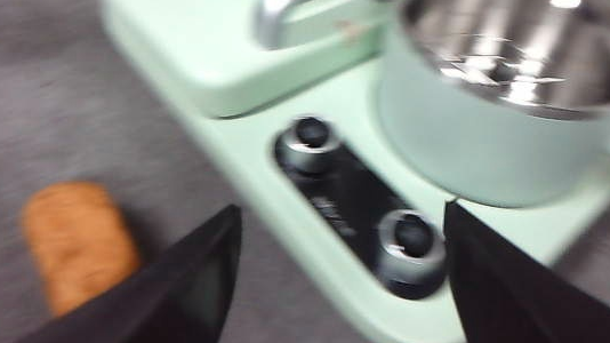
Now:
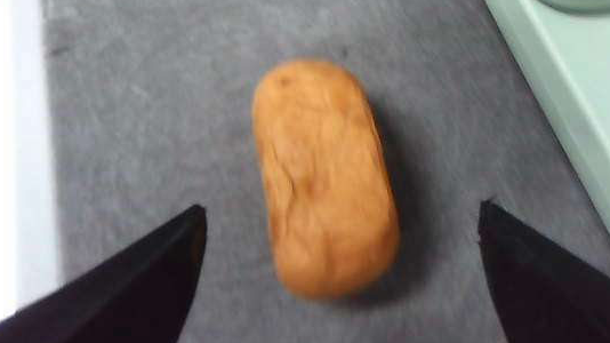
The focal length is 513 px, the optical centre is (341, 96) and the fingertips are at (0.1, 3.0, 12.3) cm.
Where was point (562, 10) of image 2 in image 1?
[226, 118]
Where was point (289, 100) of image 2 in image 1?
[48, 205]
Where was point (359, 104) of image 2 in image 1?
[102, 197]
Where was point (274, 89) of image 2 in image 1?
[36, 203]
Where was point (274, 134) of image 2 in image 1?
[40, 227]
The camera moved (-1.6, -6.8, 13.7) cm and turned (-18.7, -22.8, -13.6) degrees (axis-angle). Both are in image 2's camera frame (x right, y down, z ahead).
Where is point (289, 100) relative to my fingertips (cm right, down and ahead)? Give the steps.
In image 1: (48, 205)
Lens distortion: small
With the camera's turn undone = (48, 205) rotated by (18.7, 22.8, 13.6) degrees = (282, -8)
Parallax in y = -8 - 100 = -108 px
Pixels from centre = -8 - 96 = -104 px
Depth = (focal length × move down - pixels from centre × move ahead) / parallax = (513 × (-6.8) - (-104) × 13.7) / (-108) = (-3488.4 - (-1424.8)) / (-108) = -2063.6 / (-108) = 19.1 cm
Right of the camera = (x - centre x) × depth / focal length = (289 - 341) × 19.1 / 513 = -1.9 cm
Down from the camera = (y - centre y) × depth / focal length = (100 - 96) × 19.1 / 513 = 0.1 cm
From the fingertips = (right, down, depth) - fingertips = (-1.9, 0.1, 19.1) - (0.1, 3.0, 12.3) = (-2.0, -2.9, 6.8) cm
Between the fingers? no
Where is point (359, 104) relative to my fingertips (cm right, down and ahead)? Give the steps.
In image 1: (102, 197)
Lens distortion: small
With the camera's turn undone = (102, 197) rotated by (18.7, 22.8, 13.6) degrees = (325, -5)
Parallax in y = -5 - 104 = -109 px
Pixels from centre = -5 - 96 = -101 px
Depth = (focal length × move down - pixels from centre × move ahead) / parallax = (513 × (-6.8) - (-101) × 13.7) / (-109) = (-3488.4 - (-1383.7)) / (-109) = -2104.7 / (-109) = 19.3 cm
Right of the camera = (x - centre x) × depth / focal length = (359 - 341) × 19.3 / 513 = 0.7 cm
Down from the camera = (y - centre y) × depth / focal length = (104 - 96) × 19.3 / 513 = 0.3 cm
From the fingertips = (right, down, depth) - fingertips = (0.7, 0.3, 19.3) - (0.1, 3.0, 12.3) = (0.6, -2.7, 7.0) cm
Between the fingers? no
